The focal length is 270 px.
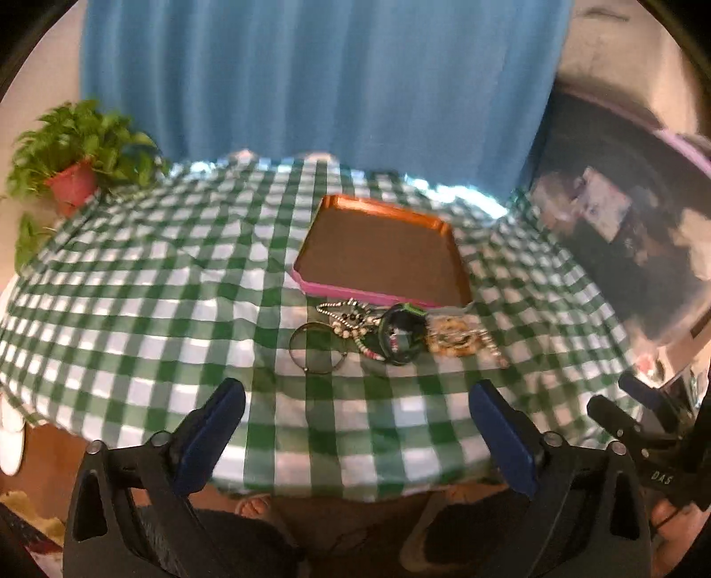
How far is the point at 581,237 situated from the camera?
18.06 inches

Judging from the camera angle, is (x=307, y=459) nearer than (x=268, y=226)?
Yes

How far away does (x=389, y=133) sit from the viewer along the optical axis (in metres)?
0.531

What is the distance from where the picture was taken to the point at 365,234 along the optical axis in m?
0.452

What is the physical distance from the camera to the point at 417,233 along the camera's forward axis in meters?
0.483

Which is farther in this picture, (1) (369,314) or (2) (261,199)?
(2) (261,199)

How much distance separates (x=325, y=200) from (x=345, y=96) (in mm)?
274

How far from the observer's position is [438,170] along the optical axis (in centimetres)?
59.2

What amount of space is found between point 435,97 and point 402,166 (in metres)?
0.192

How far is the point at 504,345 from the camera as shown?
32.8 cm

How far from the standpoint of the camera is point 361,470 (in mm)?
212

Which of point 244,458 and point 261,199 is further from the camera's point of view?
point 261,199

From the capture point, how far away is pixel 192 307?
297mm

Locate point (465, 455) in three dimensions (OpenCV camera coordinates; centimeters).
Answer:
(11.0, 15.5, 22.7)

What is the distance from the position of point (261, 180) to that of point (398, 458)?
1.887ft

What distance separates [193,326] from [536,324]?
1.544 ft

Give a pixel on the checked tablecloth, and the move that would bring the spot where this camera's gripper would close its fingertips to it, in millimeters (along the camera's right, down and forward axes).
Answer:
[133,285], offset (-321, -56, 168)

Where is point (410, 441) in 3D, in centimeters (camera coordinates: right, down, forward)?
(5.3, 13.7, 23.7)
